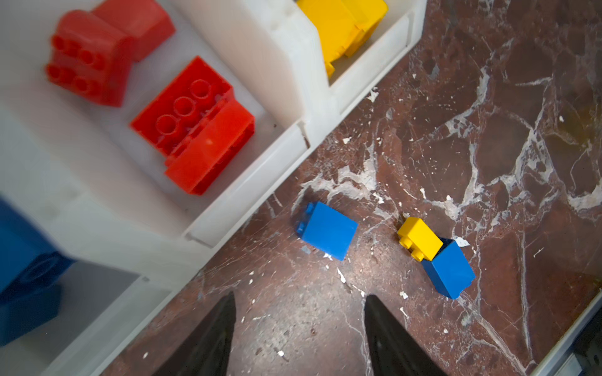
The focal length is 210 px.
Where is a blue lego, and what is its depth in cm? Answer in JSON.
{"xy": [324, 229], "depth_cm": 16.8}
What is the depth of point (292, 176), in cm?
18.1
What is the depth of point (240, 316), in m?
0.166
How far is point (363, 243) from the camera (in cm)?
19.0
